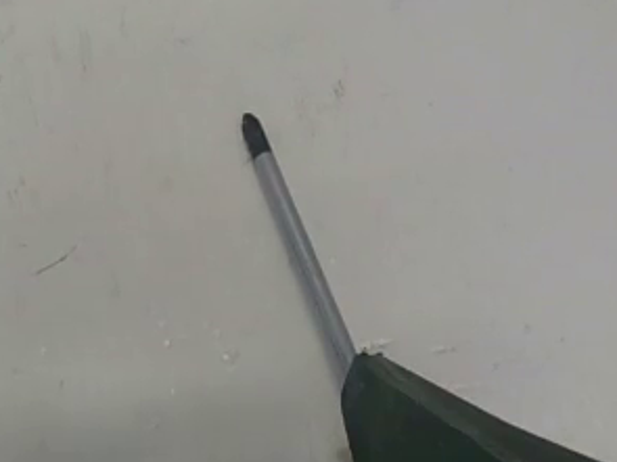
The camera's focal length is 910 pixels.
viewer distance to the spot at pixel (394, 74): 0.278 m
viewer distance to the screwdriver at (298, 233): 0.256 m
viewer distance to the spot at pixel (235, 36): 0.279 m
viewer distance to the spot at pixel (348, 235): 0.259 m
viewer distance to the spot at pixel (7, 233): 0.252 m
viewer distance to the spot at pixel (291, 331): 0.248 m
